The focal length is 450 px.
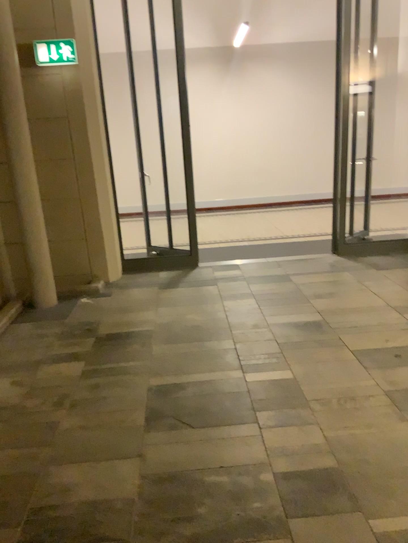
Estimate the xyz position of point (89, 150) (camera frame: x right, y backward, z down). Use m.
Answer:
(-1.13, -4.47, -1.14)

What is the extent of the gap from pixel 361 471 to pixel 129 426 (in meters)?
1.15

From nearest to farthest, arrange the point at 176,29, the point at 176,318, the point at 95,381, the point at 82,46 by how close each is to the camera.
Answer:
the point at 95,381 → the point at 176,318 → the point at 82,46 → the point at 176,29

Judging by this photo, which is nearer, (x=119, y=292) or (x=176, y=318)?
(x=176, y=318)

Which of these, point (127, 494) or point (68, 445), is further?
point (68, 445)

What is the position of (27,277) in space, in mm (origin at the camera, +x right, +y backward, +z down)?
(-1783, -4594, 126)

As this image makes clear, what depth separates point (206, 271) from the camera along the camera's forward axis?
4852 mm

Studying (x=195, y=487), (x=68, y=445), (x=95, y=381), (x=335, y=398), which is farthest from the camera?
(x=95, y=381)

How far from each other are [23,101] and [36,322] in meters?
2.07

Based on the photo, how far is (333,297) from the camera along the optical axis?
3.94m

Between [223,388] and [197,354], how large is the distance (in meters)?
0.48

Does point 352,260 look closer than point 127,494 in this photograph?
No

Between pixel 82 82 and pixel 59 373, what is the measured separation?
2.79 m

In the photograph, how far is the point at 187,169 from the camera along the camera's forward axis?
4.91 m

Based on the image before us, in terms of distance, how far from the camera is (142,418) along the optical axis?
2.44 meters

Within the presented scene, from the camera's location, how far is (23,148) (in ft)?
12.8

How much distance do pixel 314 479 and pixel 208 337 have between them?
154 centimetres

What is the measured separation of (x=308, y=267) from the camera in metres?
4.78

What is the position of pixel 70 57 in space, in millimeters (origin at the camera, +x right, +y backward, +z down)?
(-1219, -4145, -1913)

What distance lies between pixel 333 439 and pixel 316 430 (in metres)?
0.10

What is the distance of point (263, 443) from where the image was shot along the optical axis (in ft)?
7.18

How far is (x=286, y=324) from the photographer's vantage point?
3480 millimetres

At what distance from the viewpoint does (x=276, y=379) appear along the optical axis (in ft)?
8.99
